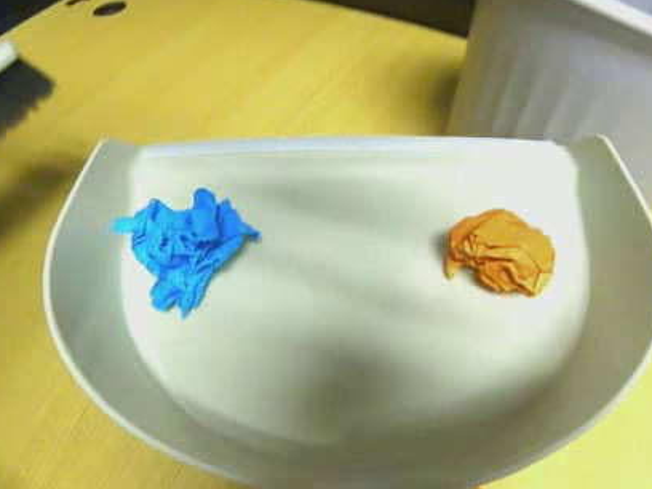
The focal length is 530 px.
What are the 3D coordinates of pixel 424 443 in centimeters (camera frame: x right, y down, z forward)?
(3.0, 7.0, 14.5)

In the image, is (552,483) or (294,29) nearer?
(552,483)

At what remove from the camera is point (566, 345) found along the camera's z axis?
159 millimetres

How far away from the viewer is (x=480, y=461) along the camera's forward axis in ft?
0.406

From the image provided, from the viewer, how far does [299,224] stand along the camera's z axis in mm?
192

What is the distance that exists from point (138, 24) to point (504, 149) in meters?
0.588

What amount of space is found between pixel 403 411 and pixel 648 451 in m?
0.250

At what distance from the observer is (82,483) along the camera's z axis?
262 millimetres

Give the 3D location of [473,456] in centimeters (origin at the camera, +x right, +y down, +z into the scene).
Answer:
(4.1, 6.8, 12.9)

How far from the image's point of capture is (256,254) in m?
0.188

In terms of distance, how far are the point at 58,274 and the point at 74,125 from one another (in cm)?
38.9

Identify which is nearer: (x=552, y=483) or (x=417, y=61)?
(x=552, y=483)

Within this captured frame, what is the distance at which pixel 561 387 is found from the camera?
0.145 metres

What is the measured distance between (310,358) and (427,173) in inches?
3.62

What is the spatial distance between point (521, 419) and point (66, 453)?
280mm

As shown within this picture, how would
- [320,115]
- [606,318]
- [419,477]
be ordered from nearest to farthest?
1. [419,477]
2. [606,318]
3. [320,115]

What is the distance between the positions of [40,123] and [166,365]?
43.7 cm

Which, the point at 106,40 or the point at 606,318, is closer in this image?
the point at 606,318

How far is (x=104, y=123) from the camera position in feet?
1.524

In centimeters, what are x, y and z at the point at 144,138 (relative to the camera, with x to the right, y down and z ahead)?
(-17.2, -11.4, 45.2)

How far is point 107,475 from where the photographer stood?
0.267m

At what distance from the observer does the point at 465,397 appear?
0.507ft

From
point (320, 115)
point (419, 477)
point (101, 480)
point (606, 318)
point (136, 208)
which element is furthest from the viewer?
point (320, 115)
